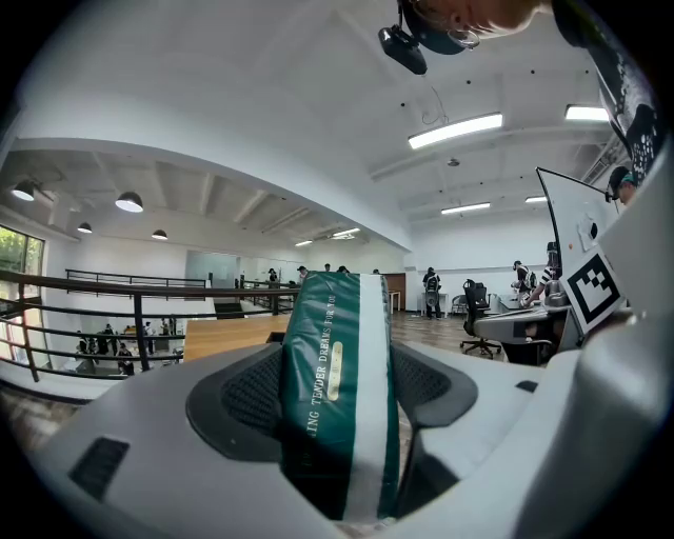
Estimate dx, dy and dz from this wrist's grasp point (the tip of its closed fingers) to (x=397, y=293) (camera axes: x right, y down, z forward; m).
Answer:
(2.230, 0.840, 5.357)

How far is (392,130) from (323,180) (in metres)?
1.57

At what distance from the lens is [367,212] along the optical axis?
3.06 m

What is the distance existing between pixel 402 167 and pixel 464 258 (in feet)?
11.13

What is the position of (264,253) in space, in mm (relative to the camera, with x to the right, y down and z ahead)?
(-2787, -605, 5998)

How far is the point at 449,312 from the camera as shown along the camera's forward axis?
14.433ft

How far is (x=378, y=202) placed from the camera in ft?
11.55

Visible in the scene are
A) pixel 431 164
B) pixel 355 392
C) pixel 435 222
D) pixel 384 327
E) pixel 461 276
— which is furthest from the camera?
pixel 435 222

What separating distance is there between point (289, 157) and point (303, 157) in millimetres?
269

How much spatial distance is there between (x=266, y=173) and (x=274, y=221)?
476.4cm

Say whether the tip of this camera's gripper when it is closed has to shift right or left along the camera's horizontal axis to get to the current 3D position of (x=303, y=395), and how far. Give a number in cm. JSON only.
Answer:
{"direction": "left", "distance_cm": 2.5}

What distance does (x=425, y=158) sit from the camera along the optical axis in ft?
8.20

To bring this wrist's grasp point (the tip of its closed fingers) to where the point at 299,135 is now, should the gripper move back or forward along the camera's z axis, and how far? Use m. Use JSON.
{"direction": "forward", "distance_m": 1.779}

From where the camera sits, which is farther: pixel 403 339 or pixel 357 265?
pixel 357 265

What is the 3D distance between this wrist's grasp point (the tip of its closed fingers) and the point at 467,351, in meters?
2.85

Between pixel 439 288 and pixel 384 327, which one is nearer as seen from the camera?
pixel 384 327

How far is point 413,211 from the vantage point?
176.11 inches

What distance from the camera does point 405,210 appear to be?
4487 mm

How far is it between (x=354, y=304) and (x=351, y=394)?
0.05 metres

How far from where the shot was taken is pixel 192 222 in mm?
4470

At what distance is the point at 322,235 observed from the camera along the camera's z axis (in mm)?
6454

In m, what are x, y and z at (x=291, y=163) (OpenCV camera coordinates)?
(-0.564, -1.347, 1.793)

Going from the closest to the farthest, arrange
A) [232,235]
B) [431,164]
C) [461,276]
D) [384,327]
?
[384,327], [431,164], [461,276], [232,235]

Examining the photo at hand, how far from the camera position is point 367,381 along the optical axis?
7.7 cm

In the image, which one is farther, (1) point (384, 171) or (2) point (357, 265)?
(2) point (357, 265)

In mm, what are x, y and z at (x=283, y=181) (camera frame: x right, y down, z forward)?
(-610, -1034, 1708)

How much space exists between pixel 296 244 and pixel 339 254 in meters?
1.90
